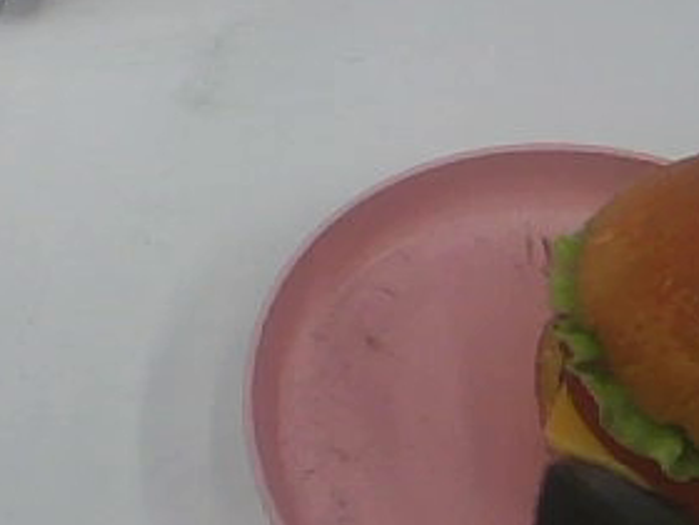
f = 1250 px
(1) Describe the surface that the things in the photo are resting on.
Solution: They are resting on a plain, whitish surface.
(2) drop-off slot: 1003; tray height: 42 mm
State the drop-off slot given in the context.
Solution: 1003
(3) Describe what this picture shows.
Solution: A burger with lettuce and cheese sits at the right side of a pink plate on a white surface, with a dark object at the bottom edge.
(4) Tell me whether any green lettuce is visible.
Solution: Yes, there is.
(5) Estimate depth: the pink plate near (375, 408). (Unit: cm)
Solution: 40.6cm
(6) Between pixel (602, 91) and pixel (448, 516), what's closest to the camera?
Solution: Pixel (448, 516)
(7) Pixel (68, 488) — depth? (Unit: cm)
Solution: 38.9cm
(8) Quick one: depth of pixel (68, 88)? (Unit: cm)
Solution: 50.1cm
